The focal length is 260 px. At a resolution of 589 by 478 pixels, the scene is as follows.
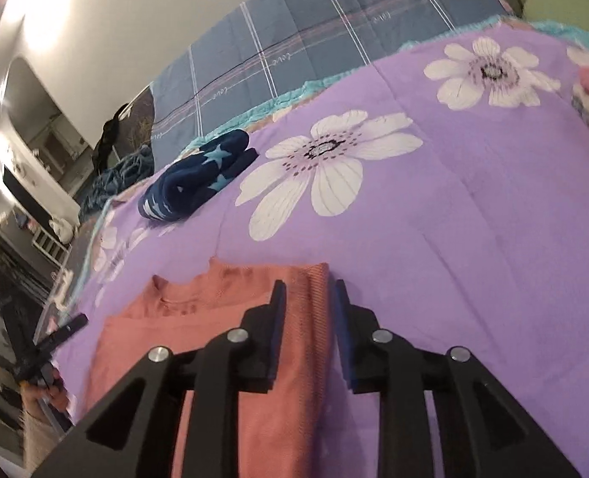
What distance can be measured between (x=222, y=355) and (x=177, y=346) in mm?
200

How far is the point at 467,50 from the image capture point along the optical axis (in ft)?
1.015

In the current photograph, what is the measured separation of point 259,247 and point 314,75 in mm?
677

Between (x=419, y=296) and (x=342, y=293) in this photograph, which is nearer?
(x=342, y=293)

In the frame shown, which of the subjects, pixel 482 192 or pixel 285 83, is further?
pixel 285 83

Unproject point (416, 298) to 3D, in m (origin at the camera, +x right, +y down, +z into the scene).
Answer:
(0.070, 0.035, 0.137)

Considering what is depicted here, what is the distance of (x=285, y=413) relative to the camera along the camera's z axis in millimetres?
124

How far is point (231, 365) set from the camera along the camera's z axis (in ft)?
0.225

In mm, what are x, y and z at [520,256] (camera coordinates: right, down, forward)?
(128, 13, 106)

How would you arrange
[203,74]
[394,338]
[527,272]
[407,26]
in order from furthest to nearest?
1. [203,74]
2. [407,26]
3. [527,272]
4. [394,338]

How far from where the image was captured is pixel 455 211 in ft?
0.498

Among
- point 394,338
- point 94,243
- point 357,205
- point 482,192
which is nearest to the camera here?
point 394,338

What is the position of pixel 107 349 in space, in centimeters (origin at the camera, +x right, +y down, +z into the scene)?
(-28.7, 17.5, 29.7)

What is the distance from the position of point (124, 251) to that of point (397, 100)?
72.9 cm

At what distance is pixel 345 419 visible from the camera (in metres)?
0.118

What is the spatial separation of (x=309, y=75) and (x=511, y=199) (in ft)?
2.441

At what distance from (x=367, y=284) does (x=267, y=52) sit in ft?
2.847

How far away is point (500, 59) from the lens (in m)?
0.261

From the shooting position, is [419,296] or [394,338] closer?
[394,338]

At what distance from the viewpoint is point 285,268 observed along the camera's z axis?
20.2 centimetres

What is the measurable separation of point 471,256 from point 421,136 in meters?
0.164

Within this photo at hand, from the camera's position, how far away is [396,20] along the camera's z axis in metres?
0.546

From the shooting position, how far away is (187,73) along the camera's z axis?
85.2 centimetres
